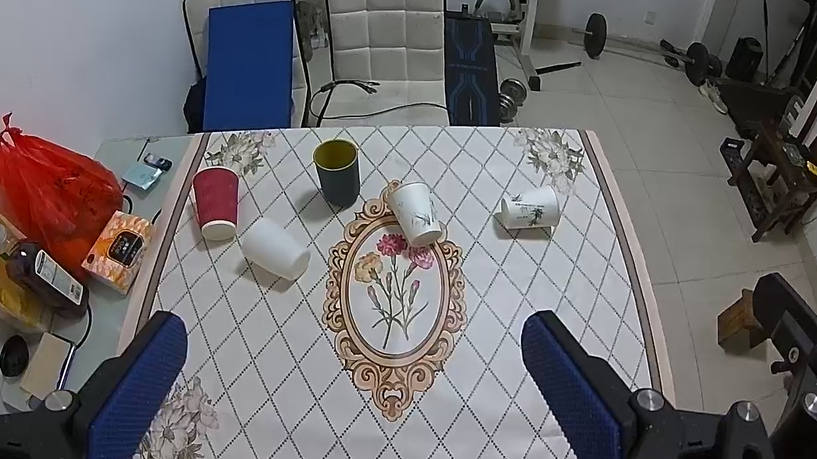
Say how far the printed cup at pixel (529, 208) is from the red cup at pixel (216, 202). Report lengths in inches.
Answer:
Estimated: 21.3 in.
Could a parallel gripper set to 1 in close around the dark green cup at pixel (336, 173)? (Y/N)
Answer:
N
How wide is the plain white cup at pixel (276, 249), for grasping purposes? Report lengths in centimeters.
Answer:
Approximately 7.5 cm.
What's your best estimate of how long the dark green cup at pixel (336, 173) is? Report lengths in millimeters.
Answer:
Maybe 125 mm.
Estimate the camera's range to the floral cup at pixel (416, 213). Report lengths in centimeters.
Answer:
The camera is 65.1 cm from the floral cup at pixel (416, 213).
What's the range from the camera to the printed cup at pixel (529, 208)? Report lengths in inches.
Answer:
25.0 in, roughly.
